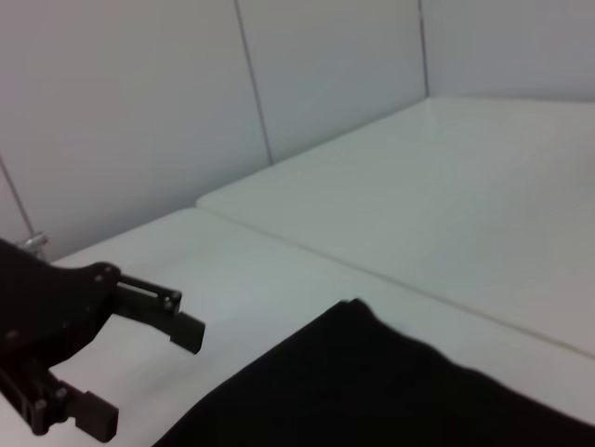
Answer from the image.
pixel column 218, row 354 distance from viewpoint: 49.7 centimetres.
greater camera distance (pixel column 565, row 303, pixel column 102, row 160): Pixel column 102, row 160.
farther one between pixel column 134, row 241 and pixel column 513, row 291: Pixel column 134, row 241.
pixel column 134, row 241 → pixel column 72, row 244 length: 13.0 centimetres.
